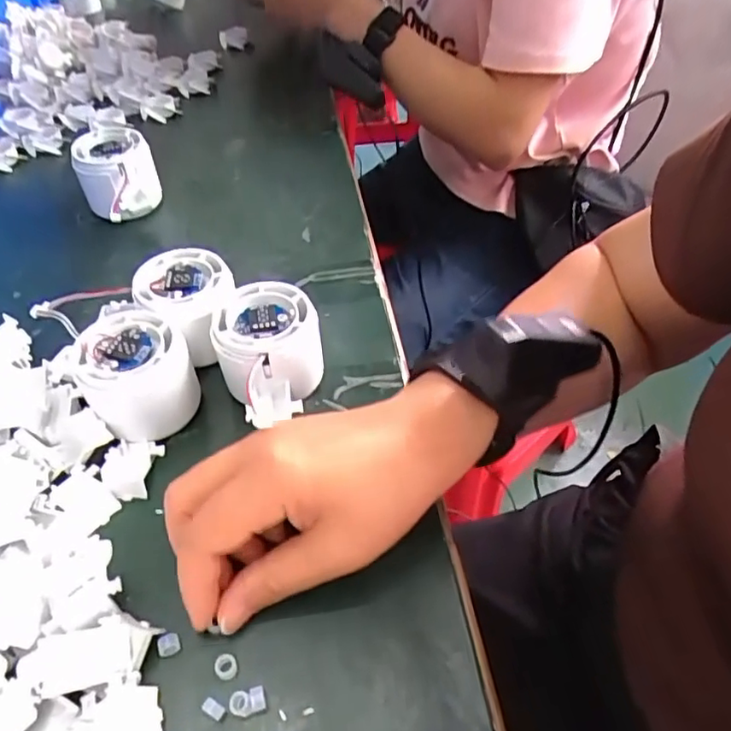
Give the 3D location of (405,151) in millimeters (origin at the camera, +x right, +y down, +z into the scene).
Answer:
(61, -333, 939)

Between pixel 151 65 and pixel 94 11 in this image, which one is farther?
pixel 94 11

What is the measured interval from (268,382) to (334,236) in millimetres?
178

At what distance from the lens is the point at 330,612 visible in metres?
0.257

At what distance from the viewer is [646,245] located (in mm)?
338

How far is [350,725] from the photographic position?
9.01 inches

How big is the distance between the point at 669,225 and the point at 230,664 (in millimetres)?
295

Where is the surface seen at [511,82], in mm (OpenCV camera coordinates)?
(132, -256, 549)

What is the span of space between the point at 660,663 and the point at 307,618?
0.200m

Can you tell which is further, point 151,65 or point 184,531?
point 151,65

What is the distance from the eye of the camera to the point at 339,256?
440 millimetres

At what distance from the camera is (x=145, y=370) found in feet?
0.972

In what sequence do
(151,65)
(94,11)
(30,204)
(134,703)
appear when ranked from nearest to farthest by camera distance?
(134,703) → (30,204) → (151,65) → (94,11)

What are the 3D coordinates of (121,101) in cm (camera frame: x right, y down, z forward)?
(-24.7, -26.6, 60.5)

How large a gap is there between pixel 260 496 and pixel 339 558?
44 millimetres

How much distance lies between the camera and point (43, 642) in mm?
229

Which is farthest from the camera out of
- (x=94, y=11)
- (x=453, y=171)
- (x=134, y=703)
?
(x=94, y=11)

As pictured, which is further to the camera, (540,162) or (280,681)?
(540,162)

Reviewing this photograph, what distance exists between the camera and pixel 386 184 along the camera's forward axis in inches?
38.02

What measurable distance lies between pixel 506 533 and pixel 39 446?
1.105 feet

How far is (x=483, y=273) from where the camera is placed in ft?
2.450

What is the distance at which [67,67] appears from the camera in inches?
25.77

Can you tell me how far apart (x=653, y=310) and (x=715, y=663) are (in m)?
0.191
